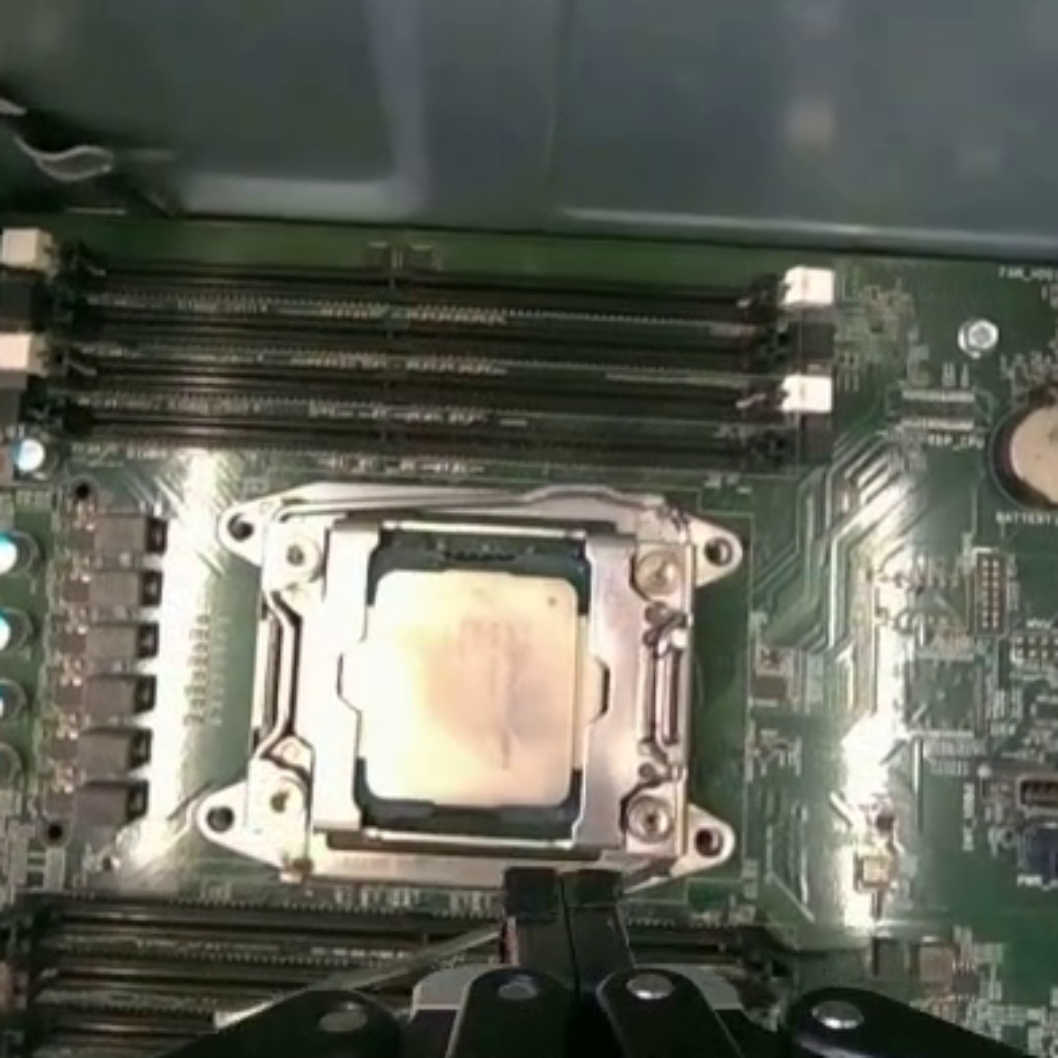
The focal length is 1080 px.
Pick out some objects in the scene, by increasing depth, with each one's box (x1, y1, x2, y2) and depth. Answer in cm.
1. cylindrical capacitor: [11, 437, 57, 478]; 20.3 cm
2. black RAM slot: [73, 262, 775, 321]; 21.4 cm

